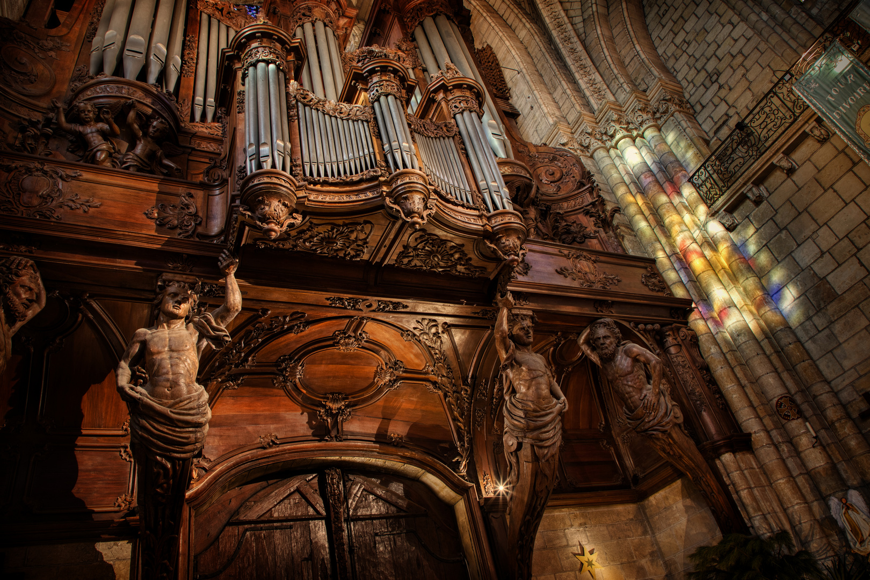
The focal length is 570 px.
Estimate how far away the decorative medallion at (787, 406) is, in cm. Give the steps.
Edges: (781, 396), (793, 420)
Physical size: about 30.3 cm
Size in pixels = sqrt((793 - 781)^2 + (420 - 396)^2) = 27 px
Depth = focal length * physical size / size in pixels = 570 * 30.3 / 27 = 639.7 cm
